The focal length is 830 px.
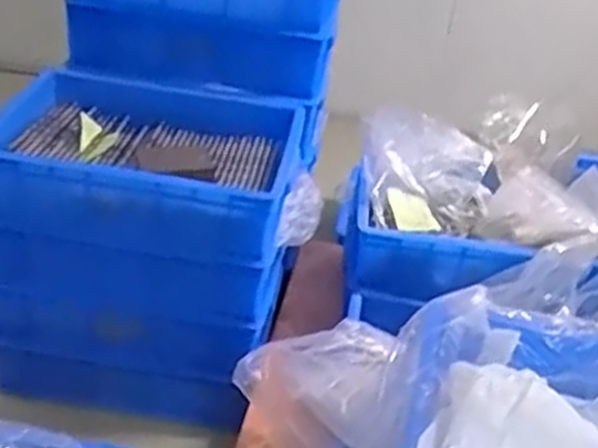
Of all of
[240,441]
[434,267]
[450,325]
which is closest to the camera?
[450,325]

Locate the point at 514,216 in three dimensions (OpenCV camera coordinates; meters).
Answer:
(0.310, -0.010, 1.209)

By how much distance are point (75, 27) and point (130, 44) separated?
0.091 meters

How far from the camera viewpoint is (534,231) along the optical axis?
3.922ft

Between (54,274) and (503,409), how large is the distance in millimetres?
666

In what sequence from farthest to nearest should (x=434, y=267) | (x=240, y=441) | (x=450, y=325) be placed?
(x=434, y=267) > (x=240, y=441) > (x=450, y=325)

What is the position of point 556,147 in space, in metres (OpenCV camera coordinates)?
(0.409, -0.120, 1.341)

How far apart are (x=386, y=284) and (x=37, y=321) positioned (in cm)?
51.0

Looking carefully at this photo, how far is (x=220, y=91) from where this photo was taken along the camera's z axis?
1269 millimetres

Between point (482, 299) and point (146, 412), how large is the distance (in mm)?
590

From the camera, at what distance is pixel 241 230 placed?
1063mm

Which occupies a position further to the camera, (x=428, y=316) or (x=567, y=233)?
(x=567, y=233)

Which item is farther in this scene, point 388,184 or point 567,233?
point 388,184

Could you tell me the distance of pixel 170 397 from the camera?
3.941 feet

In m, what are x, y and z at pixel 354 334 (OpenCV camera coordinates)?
(0.066, 0.133, 0.992)

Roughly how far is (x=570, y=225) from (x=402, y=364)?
0.448 metres

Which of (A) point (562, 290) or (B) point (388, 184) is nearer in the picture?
(A) point (562, 290)

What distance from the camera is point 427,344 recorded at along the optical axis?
838 millimetres

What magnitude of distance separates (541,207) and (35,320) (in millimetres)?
744

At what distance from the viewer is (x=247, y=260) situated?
1083mm

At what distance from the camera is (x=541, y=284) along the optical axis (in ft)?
3.612

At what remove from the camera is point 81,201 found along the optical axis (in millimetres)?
1060

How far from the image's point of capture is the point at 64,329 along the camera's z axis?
3.882 ft
